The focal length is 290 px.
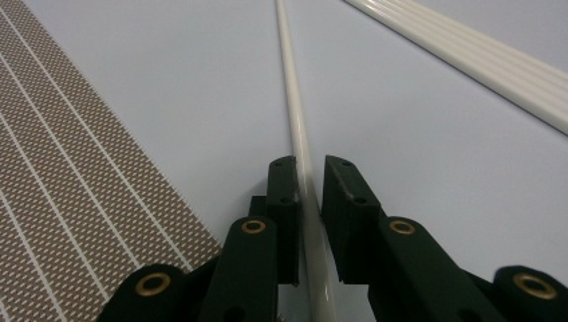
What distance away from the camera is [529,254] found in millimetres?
105

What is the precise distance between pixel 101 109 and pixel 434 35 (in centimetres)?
17.7

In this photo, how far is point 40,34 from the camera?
0.529ft

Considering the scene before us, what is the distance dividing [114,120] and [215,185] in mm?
59

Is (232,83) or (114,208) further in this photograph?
(232,83)

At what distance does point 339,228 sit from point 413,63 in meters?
0.12

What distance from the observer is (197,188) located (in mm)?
117

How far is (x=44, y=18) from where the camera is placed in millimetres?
169

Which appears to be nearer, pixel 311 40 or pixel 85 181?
pixel 85 181

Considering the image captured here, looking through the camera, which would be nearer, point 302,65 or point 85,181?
point 85,181

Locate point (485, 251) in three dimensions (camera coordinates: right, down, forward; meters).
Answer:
(0.074, 0.033, 0.106)

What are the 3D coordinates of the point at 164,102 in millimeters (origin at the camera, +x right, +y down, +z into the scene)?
(-57, -28, 139)

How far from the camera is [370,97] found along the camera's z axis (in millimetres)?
141

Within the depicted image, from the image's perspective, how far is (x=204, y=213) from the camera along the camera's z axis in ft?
0.36

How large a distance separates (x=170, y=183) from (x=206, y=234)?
0.089 ft

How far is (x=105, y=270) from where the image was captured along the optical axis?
0.327ft

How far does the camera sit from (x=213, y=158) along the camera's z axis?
124mm

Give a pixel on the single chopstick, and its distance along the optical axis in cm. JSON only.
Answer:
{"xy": [292, 114], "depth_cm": 13.4}
